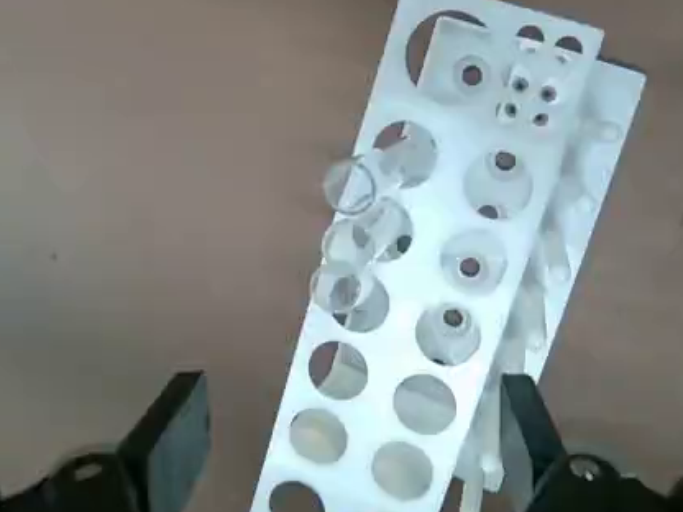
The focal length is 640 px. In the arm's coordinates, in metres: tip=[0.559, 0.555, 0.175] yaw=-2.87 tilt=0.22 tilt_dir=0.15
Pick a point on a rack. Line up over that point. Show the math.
Rack: pixel (444, 209)
Where the gripper would land: (411, 307)
Offset right in the picture ~ 0.011 m
Offset up in the picture ~ 0.034 m
Picture right, in the arm's axes = (cos(yaw), sin(yaw)) = (cos(-2.87), sin(-2.87)) = (-0.963, -0.268)
Picture up, in the arm's axes = (-sin(yaw), cos(yaw)) = (0.268, -0.963)
Move = offset right * picture right + offset up * picture up = 0.011 * (-0.963, -0.268) + 0.034 * (0.268, -0.963) = (-0.001, -0.036) m
Target = tip + move = (0.559, 0.555) + (-0.001, -0.036) = (0.558, 0.519) m
Length of the move = sqrt((-0.001)**2 + (-0.036)**2) = 0.036 m
Lined up already (within 0.02 m)? 0.036 >= 0.02, so no
